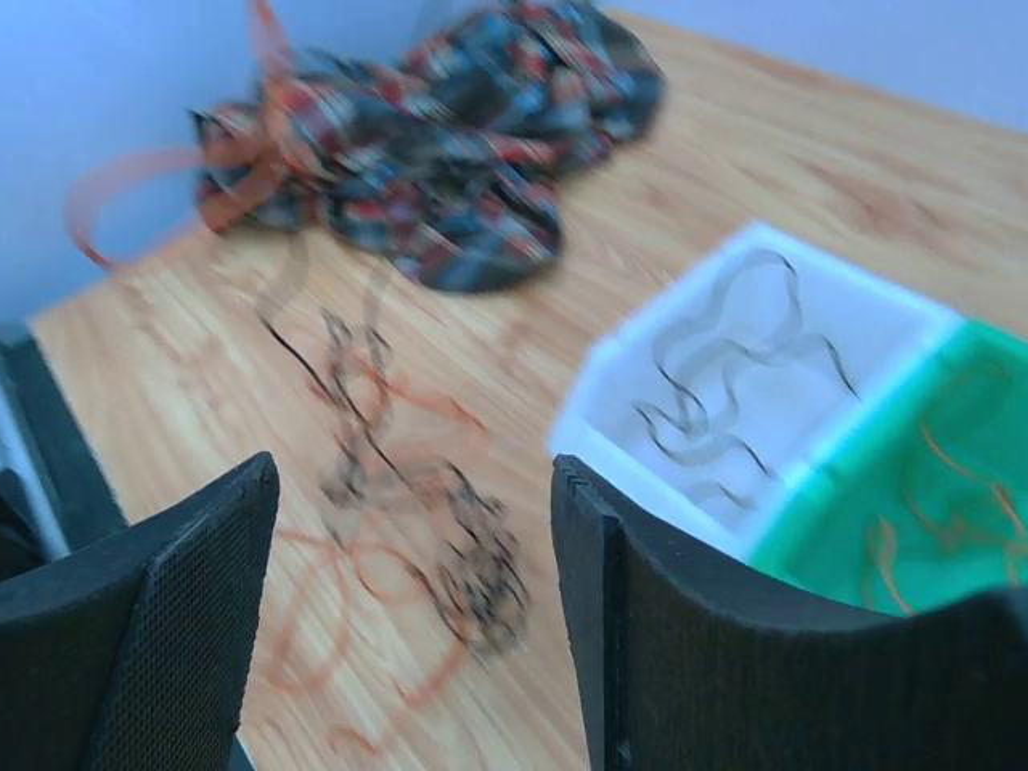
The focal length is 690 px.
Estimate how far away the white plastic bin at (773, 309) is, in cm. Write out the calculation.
True size ≈ 12.0 cm
Opposite edges: (659, 295), (828, 451)
Size in the image = √((828 - 659)² + (451 - 295)²) = 230 px
Distance = focal length · true size / size in the image = 690 · 12.0 / 230 = 36.0 cm
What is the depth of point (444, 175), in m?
0.537
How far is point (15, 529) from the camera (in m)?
0.422
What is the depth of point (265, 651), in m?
0.372
